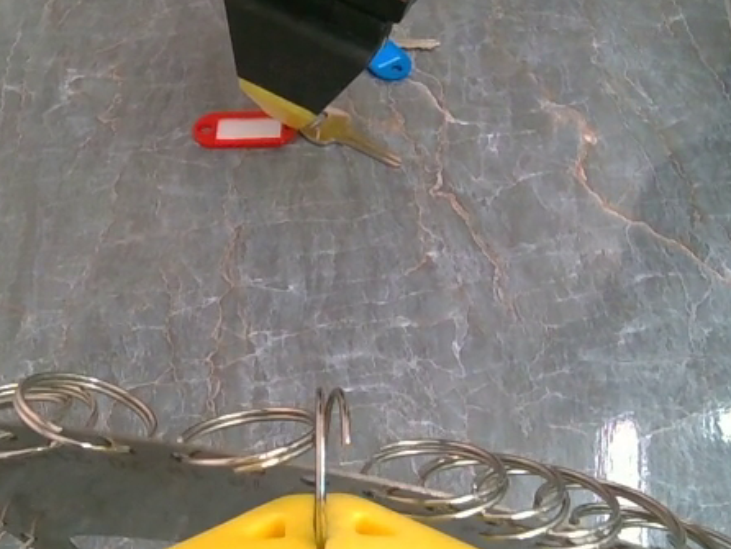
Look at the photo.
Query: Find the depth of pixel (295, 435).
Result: 8.7 in.
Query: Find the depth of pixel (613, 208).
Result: 11.4 in.
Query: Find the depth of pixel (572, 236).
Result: 11.0 in.
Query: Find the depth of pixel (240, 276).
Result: 10.1 in.
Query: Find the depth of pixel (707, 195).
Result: 11.7 in.
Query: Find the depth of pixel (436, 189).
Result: 11.4 in.
